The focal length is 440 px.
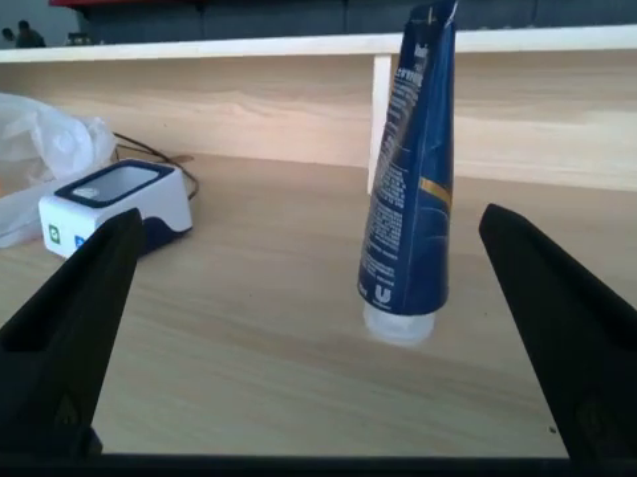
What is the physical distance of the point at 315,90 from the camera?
587 millimetres

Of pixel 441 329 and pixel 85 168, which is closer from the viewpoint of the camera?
pixel 441 329

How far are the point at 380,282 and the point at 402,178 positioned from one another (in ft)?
0.214

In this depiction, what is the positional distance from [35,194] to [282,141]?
33.3 centimetres

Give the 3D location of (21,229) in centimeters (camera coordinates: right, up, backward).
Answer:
(-30.4, 0.9, -42.0)

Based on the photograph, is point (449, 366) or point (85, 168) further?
point (85, 168)

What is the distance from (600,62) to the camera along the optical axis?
450mm

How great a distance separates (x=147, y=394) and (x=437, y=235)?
0.615ft

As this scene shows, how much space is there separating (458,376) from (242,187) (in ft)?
1.223

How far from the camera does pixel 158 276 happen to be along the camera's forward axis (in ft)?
1.177

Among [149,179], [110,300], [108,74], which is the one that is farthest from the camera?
[108,74]

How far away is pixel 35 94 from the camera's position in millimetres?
807

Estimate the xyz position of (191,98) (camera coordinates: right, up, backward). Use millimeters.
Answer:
(-201, 221, -672)

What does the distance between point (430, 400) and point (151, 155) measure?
0.617 m

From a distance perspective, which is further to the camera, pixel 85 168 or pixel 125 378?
pixel 85 168

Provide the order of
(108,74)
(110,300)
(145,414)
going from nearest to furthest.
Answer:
(110,300)
(145,414)
(108,74)

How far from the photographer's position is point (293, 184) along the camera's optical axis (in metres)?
0.550

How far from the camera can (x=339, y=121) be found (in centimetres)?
59.1

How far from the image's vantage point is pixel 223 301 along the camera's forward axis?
1.064 ft

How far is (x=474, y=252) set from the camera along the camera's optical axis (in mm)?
378

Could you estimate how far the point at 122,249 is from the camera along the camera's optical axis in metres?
0.101

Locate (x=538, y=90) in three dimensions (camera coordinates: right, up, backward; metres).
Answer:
(0.232, 0.157, -0.481)

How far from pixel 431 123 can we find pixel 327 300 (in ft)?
0.527
